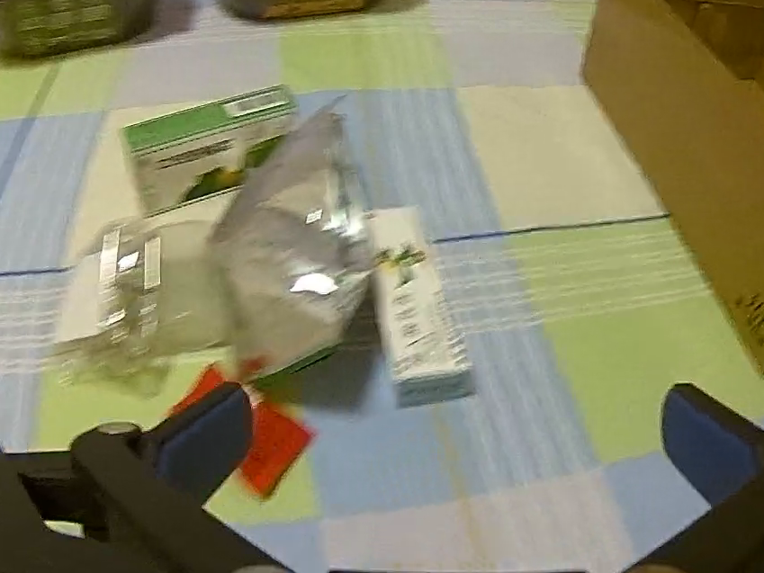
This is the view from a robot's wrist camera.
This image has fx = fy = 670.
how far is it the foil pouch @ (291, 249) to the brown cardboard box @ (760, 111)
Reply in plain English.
The distance from the foil pouch @ (291, 249) to the brown cardboard box @ (760, 111) is 27.5 cm.
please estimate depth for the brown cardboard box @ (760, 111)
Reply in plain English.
In camera coordinates, the brown cardboard box @ (760, 111) has a depth of 36.1 cm.
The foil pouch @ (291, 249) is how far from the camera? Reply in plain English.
In this image, the depth of the foil pouch @ (291, 249) is roughly 33.6 cm.
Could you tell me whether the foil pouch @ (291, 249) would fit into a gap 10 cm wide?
yes
